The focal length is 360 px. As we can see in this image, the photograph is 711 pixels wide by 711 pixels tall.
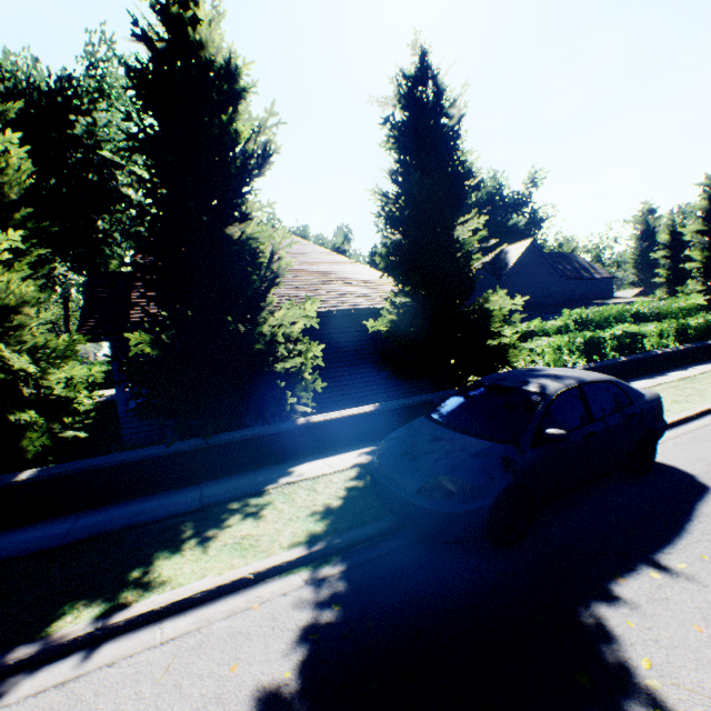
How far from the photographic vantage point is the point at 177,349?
866 cm

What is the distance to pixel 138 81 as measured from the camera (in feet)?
24.5

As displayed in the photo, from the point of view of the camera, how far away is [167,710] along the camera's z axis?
253 centimetres

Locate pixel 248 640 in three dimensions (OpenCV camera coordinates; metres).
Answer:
(-0.93, 2.46, 3.07)

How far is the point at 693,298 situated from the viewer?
18703 millimetres

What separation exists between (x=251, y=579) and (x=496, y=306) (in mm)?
9615

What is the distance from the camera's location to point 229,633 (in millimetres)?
3162

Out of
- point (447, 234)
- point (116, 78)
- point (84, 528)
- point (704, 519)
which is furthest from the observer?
point (116, 78)

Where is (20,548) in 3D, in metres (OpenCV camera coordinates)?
(-4.53, 2.61, 4.81)

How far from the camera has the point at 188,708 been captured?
253 centimetres

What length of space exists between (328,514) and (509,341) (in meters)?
8.04

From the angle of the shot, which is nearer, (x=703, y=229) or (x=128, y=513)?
(x=128, y=513)

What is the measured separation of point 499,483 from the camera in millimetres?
3893

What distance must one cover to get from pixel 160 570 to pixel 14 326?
5669 millimetres

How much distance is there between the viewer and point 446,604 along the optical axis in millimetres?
3246

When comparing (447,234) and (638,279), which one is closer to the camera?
(447,234)

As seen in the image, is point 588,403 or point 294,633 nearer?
point 294,633

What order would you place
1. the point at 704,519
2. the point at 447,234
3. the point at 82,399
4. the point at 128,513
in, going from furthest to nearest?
1. the point at 447,234
2. the point at 82,399
3. the point at 128,513
4. the point at 704,519

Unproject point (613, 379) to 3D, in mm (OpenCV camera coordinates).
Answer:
(3880, 359, 5340)

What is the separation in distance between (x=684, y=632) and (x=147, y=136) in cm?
1063

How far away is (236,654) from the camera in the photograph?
9.63ft

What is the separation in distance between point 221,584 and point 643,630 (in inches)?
148

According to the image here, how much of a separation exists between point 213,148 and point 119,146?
591 centimetres
